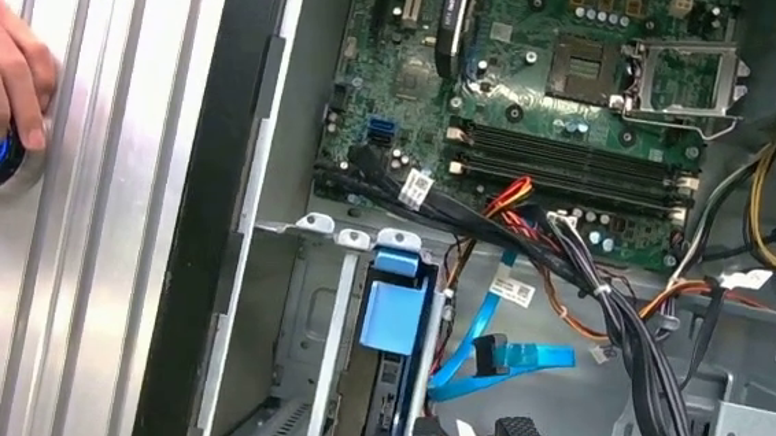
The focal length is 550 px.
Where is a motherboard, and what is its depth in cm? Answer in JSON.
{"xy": [543, 39], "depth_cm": 35.6}
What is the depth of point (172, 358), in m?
0.20
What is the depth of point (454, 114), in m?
0.36
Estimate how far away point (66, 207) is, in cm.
38.2
